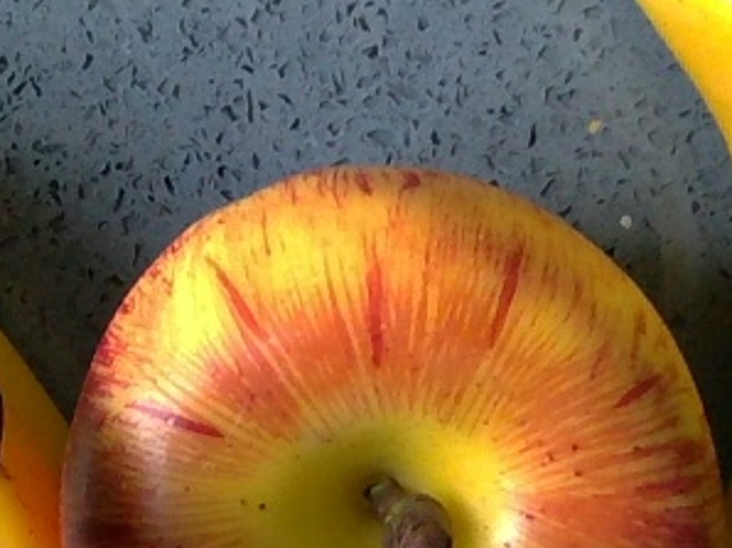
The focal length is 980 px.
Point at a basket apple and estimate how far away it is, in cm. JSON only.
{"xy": [389, 504], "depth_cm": 9.6}
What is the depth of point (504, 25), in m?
0.17
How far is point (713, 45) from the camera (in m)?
0.14
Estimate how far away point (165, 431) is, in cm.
9.2
